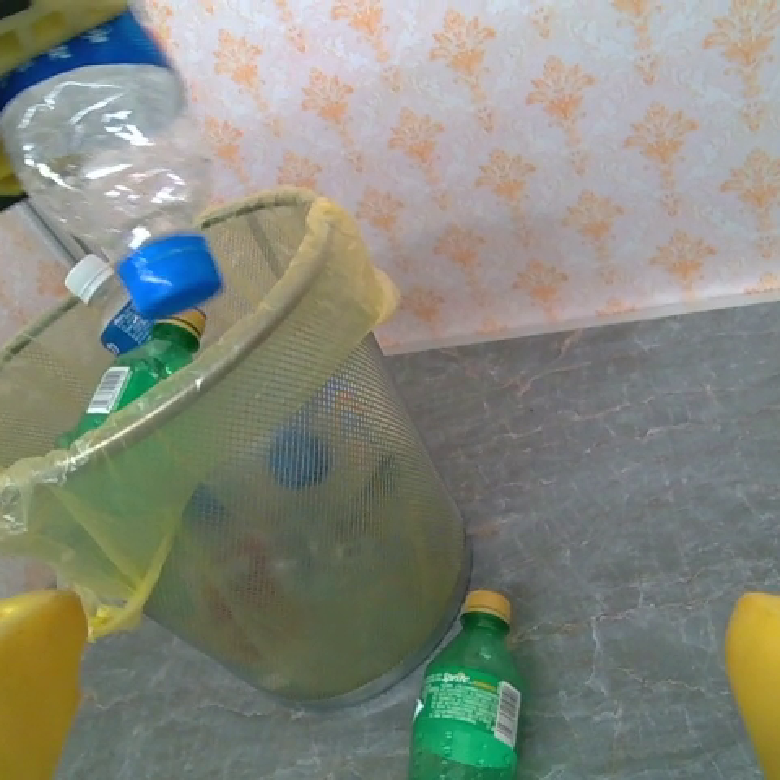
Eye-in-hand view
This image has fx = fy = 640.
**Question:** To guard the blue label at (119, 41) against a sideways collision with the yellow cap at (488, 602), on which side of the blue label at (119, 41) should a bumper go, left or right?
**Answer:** right

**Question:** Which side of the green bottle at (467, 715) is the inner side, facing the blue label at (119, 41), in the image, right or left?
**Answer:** left

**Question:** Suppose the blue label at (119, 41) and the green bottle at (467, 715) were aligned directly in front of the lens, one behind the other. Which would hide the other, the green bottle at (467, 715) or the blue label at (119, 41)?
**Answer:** the blue label

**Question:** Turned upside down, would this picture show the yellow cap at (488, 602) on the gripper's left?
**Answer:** yes

